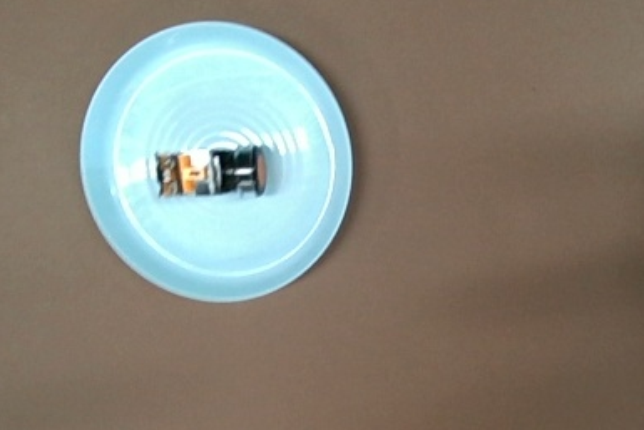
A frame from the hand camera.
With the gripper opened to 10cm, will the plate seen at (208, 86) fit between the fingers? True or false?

False

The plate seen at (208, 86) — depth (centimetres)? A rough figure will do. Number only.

44

